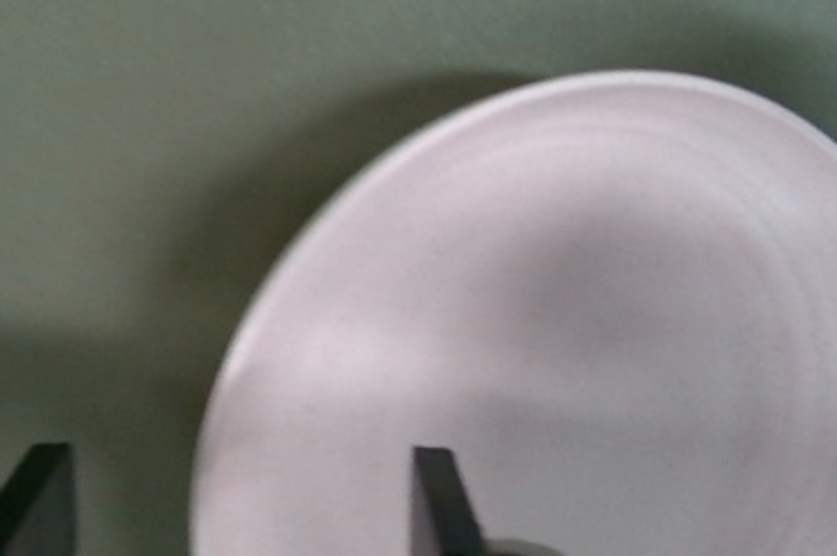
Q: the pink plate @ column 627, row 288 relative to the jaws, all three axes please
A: 96 millimetres right / 32 millimetres up / 63 millimetres forward
